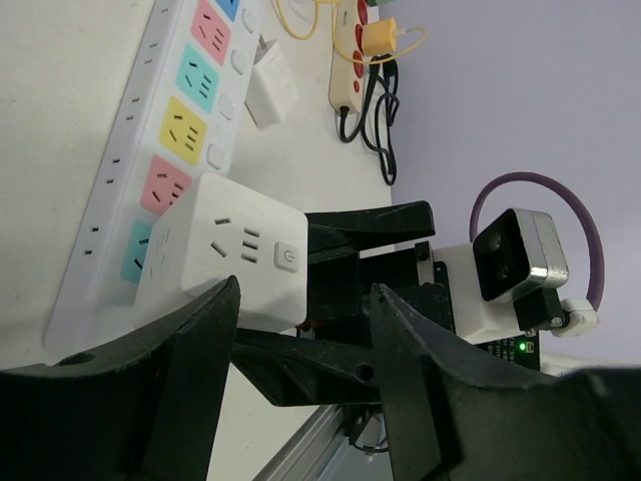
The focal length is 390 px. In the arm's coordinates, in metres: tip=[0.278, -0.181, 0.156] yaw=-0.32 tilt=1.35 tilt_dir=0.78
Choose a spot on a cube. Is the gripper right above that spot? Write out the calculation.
Cube: at (225, 256)
Spot straight below the gripper: (252, 290)
Gap right in the image ~ -0.009 m
Gap up in the image ~ 0.014 m
Image right, in the arm's axes = (cos(yaw), sin(yaw)) = (cos(-0.32), sin(-0.32)) = (0.949, -0.315)
Image up, in the arm's axes = (-sin(yaw), cos(yaw)) = (0.315, 0.949)
Move = gap right * image right + gap up * image up = -0.009 * (0.949, -0.315) + 0.014 * (0.315, 0.949) = (-0.004, 0.016) m
Goal = tip + move = (0.278, -0.181) + (-0.004, 0.016) = (0.274, -0.165) m
Distance to move = sqrt((-0.004)**2 + 0.016**2) = 0.016 m
Lined up (within 0.02 m)? 0.016 < 0.02, so yes
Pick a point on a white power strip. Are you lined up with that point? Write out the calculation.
White power strip: at (170, 110)
Spot straight below the gripper: (252, 290)
Gap right in the image ~ 0.027 m (measured parallel to the ground, though from here the point appears left of the landing spot)
Gap up in the image ~ 0.114 m
Image right, in the arm's axes = (cos(yaw), sin(yaw)) = (cos(-0.32), sin(-0.32)) = (0.949, -0.315)
Image up, in the arm's axes = (-sin(yaw), cos(yaw)) = (0.315, 0.949)
Move = gap right * image right + gap up * image up = 0.027 * (0.949, -0.315) + 0.114 * (0.315, 0.949) = (0.062, 0.100) m
Goal = tip + move = (0.278, -0.181) + (0.062, 0.100) = (0.340, -0.081) m
Distance to move = sqrt(0.062**2 + 0.100**2) = 0.118 m
Lined up (within 0.02 m)? 0.118 >= 0.02, so no
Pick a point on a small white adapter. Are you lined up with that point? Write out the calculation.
Small white adapter: at (270, 92)
Spot straight below the gripper: (252, 290)
Gap right in the image ~ 0.130 m
Gap up in the image ~ 0.180 m
Image right, in the arm's axes = (cos(yaw), sin(yaw)) = (cos(-0.32), sin(-0.32)) = (0.949, -0.315)
Image up, in the arm's axes = (-sin(yaw), cos(yaw)) = (0.315, 0.949)
Move = gap right * image right + gap up * image up = 0.130 * (0.949, -0.315) + 0.180 * (0.315, 0.949) = (0.180, 0.130) m
Goal = tip + move = (0.278, -0.181) + (0.180, 0.130) = (0.458, -0.051) m
Distance to move = sqrt(0.180**2 + 0.130**2) = 0.222 m
Lined up (within 0.02 m)? 0.222 >= 0.02, so no
